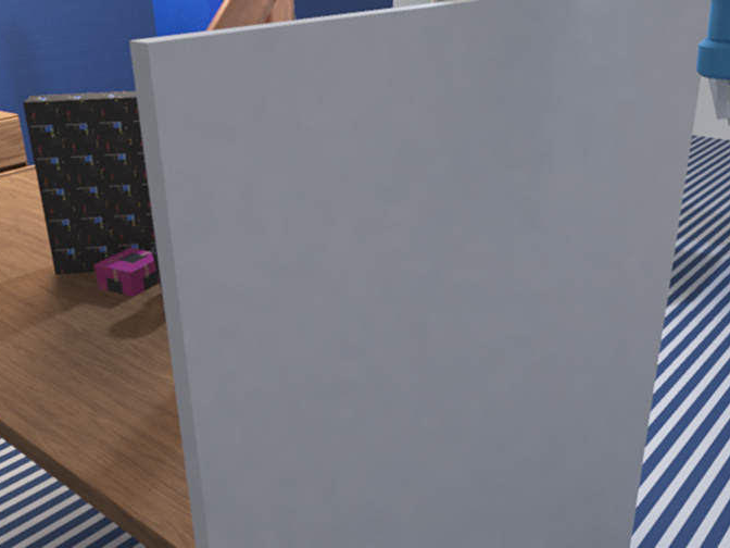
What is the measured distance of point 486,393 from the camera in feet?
3.335

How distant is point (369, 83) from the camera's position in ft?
2.258

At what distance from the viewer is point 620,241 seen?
49.58 inches

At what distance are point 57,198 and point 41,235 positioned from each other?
26.9cm

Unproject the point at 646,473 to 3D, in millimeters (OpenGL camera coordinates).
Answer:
(737, -521, -2045)

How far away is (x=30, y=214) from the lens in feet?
5.435

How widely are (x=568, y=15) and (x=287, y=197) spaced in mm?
493

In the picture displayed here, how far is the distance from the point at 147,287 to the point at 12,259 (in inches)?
12.51

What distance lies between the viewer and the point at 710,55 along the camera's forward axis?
2.706ft

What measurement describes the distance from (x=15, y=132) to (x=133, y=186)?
59.30 inches

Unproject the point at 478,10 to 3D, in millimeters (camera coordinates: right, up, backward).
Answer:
(115, 266, -790)

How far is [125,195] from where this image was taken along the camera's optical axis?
132.2 centimetres

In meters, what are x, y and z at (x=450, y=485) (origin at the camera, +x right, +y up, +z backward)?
(0.109, -0.271, -1.002)

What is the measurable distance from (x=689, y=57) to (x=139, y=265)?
0.967m

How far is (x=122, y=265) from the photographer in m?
1.274

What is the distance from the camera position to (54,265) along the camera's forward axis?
134.9cm

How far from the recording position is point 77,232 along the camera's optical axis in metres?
1.333

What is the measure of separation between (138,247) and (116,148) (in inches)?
6.94
